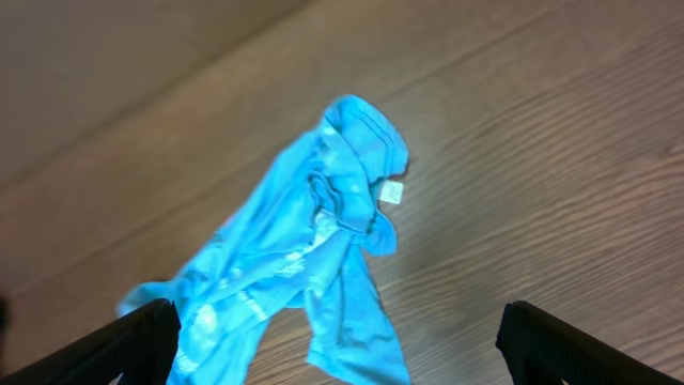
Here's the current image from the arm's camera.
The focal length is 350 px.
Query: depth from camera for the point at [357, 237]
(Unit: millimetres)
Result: 422 millimetres
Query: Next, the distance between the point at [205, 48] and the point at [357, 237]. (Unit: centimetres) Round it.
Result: 32 centimetres
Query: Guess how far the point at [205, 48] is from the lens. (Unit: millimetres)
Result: 458 millimetres
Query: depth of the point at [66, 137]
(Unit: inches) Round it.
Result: 19 inches
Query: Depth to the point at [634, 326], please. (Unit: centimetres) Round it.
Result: 37 centimetres
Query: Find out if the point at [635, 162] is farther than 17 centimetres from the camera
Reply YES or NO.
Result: YES
